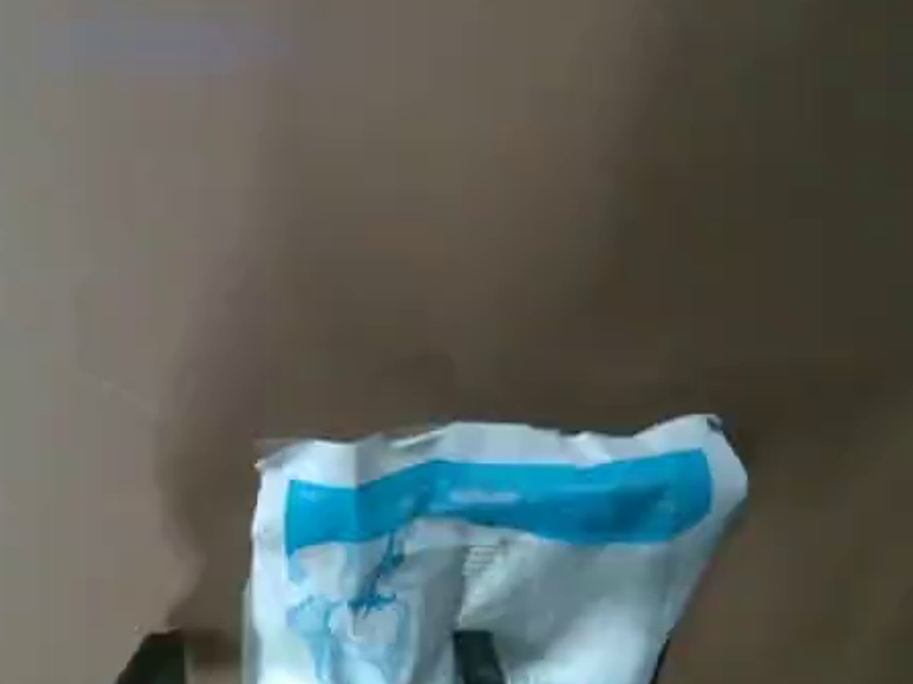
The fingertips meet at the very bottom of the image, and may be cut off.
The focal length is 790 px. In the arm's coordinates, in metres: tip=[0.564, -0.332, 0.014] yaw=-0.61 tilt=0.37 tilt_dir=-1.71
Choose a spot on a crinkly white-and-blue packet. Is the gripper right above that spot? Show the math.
Crinkly white-and-blue packet: at (474, 605)
Spot straight below the gripper: (322, 662)
Error right in the picture ≈ 0.026 m
Error up in the picture ≈ 0.020 m
Picture right, in the arm's axes = (cos(yaw), sin(yaw)) = (cos(-0.61), sin(-0.61)) = (0.820, -0.573)
Picture up, in the arm's axes = (-sin(yaw), cos(yaw)) = (0.573, 0.820)
Move = error right * picture right + error up * picture up = 0.026 * (0.820, -0.573) + 0.020 * (0.573, 0.820) = (0.033, 0.002) m
Target = tip + move = (0.564, -0.332) + (0.033, 0.002) = (0.597, -0.330) m
Length of the move = sqrt(0.033^2 + 0.002^2) = 0.033 m
Lined up (within 0.02 m)? 0.033 >= 0.02, so no
